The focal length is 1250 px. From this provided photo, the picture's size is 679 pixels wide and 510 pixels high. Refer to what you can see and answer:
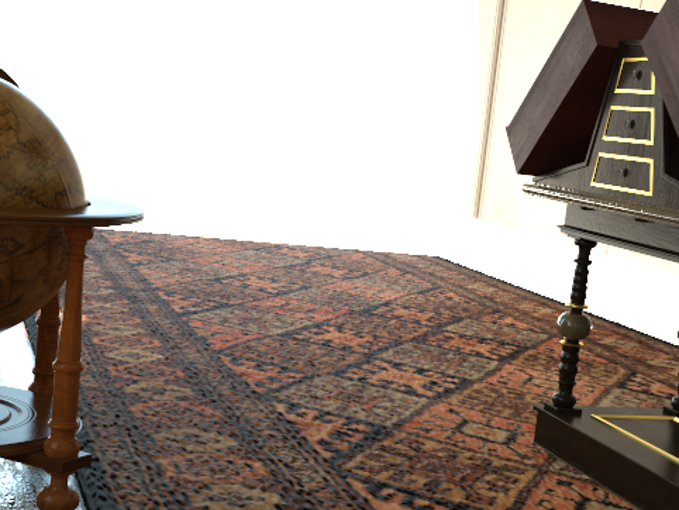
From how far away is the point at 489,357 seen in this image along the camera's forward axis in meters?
7.71

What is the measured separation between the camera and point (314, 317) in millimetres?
8550

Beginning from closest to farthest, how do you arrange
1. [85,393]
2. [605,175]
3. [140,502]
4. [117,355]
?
[140,502]
[605,175]
[85,393]
[117,355]

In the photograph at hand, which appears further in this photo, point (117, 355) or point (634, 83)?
point (117, 355)

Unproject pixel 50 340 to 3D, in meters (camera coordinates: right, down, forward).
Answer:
(-1.07, 0.32, 4.79)

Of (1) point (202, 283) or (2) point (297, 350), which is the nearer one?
(2) point (297, 350)

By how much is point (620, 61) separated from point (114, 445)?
2481 mm

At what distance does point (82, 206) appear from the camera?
4240mm

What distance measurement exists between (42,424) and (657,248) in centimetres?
233

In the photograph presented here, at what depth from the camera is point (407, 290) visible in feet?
34.4

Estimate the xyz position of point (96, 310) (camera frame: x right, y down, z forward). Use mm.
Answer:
(-1486, 349, 7924)

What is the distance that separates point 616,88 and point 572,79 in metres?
0.22

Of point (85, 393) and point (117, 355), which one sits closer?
point (85, 393)

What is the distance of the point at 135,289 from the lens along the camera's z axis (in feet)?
29.4

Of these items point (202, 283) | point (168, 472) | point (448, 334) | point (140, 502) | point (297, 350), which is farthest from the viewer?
point (202, 283)

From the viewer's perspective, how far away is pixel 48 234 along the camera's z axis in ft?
13.3

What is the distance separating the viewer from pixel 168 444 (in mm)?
4998

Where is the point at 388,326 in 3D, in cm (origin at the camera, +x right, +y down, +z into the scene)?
(33, 49, 854)

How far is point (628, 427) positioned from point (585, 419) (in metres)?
0.20

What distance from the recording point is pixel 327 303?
365 inches

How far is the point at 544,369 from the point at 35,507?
3990mm

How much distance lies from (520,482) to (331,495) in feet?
2.80

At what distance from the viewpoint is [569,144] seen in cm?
538
